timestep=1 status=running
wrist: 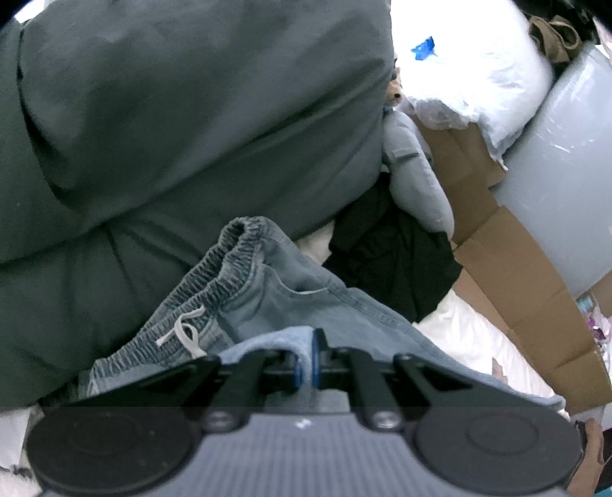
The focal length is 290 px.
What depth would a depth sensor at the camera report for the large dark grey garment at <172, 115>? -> 202 mm
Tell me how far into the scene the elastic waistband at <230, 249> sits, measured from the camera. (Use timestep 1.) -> 329 mm
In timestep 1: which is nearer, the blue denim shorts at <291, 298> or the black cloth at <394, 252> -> the blue denim shorts
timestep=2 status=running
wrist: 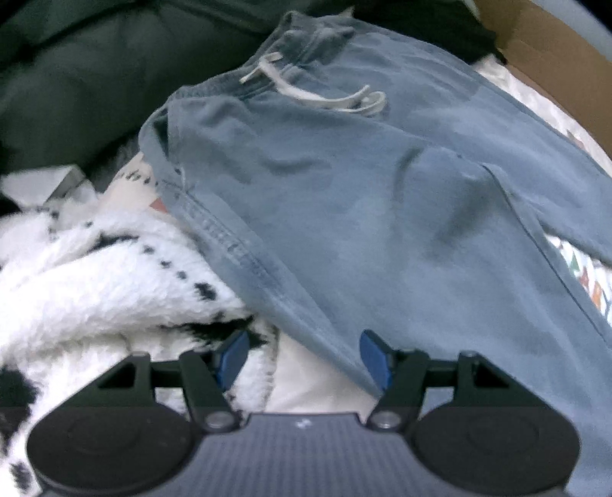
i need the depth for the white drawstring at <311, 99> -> 252 mm
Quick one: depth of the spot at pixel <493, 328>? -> 197 mm
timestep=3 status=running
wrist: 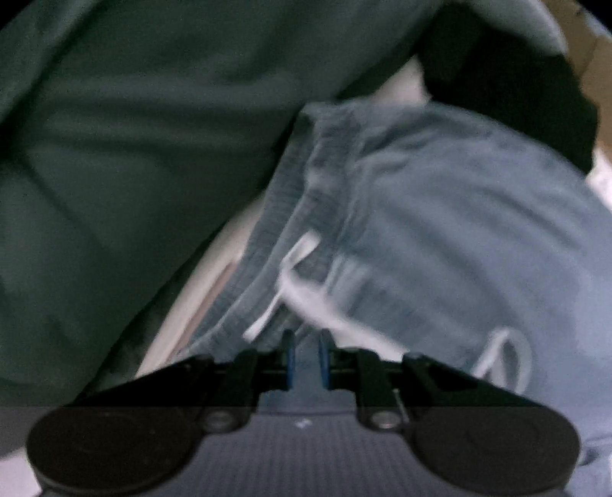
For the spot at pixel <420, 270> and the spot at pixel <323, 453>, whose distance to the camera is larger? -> the spot at pixel <420, 270>
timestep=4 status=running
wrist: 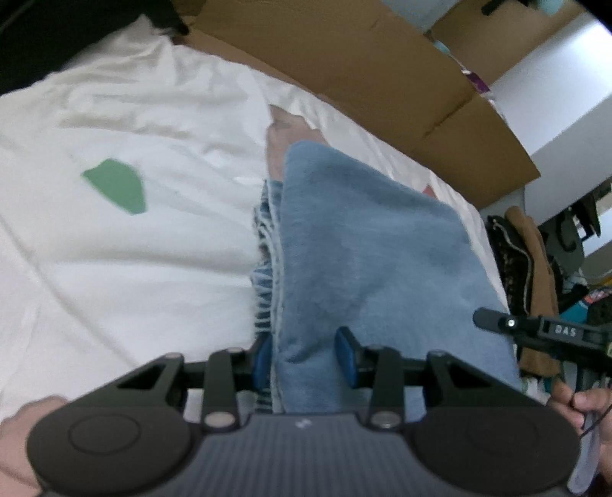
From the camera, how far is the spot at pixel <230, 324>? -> 181 mm
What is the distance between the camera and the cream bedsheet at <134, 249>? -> 157 mm
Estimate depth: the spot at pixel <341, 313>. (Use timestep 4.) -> 159 mm
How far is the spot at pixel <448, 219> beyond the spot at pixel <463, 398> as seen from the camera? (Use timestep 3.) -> 117 mm
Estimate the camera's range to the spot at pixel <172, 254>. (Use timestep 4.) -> 173 mm
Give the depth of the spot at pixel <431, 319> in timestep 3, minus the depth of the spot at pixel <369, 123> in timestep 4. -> -325 mm
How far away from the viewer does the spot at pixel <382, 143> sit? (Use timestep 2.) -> 235 mm
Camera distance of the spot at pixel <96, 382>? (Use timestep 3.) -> 182 mm
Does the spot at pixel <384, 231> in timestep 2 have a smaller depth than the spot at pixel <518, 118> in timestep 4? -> yes
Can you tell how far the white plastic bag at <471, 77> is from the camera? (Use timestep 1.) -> 484 mm
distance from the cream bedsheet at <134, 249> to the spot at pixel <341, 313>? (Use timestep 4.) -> 135 mm
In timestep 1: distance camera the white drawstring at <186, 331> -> 296 mm
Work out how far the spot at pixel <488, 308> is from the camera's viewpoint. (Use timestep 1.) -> 669 mm
